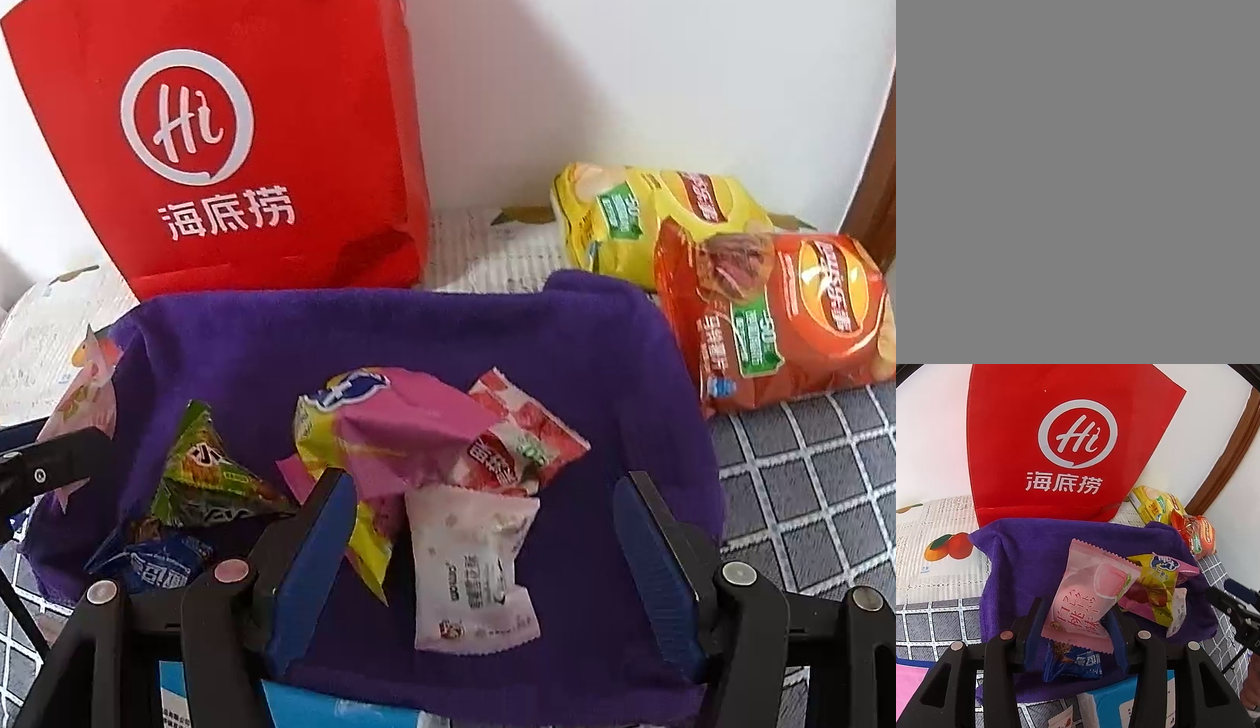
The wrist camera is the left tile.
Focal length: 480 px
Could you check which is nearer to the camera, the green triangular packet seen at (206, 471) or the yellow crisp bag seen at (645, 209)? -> The green triangular packet.
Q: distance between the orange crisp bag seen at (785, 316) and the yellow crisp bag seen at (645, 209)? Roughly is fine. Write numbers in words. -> One hundred fifteen millimetres.
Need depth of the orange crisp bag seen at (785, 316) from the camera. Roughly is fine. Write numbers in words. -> Two hundred nineteen millimetres.
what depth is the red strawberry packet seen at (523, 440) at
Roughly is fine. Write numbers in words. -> Two hundred twelve millimetres.
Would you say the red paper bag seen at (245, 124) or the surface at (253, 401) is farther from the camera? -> The surface at (253, 401).
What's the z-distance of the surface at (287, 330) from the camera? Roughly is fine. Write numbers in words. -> Two hundred eighty-three millimetres.
